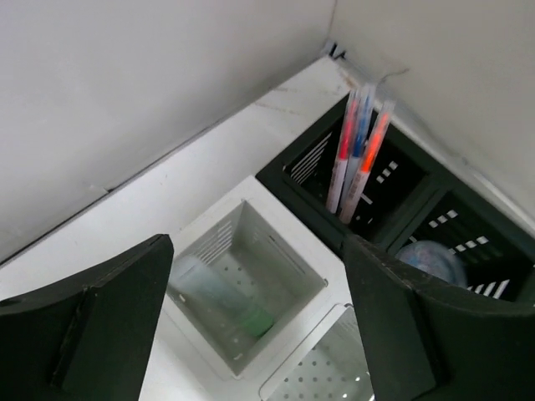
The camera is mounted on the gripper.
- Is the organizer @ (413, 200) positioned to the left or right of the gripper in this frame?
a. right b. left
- a. right
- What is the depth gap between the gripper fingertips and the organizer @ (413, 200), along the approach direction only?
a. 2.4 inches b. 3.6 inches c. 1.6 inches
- a. 2.4 inches
